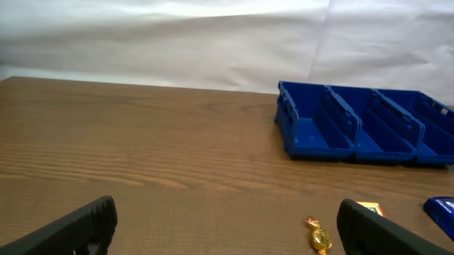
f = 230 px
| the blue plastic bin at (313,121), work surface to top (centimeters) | 8.1 |
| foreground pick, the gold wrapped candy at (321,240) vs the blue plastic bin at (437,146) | gold wrapped candy |
